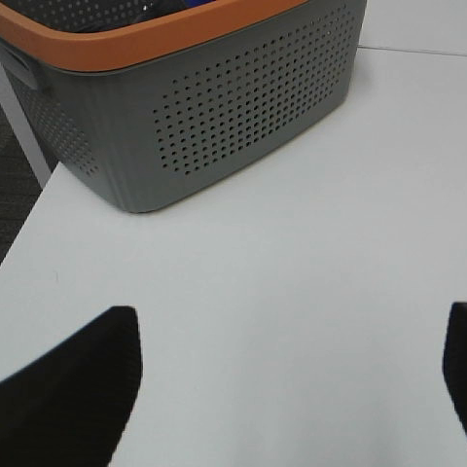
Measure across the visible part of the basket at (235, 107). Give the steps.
True span ≈ 33.7 cm
Edges: (24, 107), (336, 107)
Span in the image = 336 - 24 = 312 px
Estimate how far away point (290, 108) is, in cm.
51.4
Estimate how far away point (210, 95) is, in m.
0.42
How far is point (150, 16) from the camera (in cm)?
60.4
